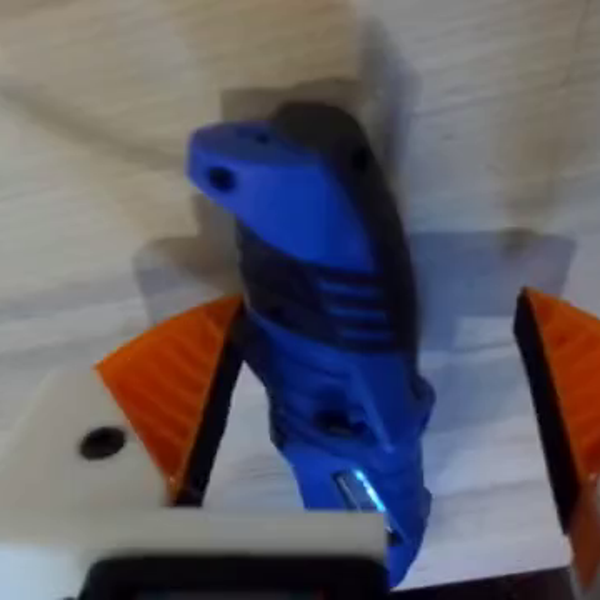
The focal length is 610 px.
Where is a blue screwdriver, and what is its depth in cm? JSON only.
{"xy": [315, 250], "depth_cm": 16.4}
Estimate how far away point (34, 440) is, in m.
0.123
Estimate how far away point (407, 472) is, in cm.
22.4
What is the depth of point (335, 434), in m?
0.196
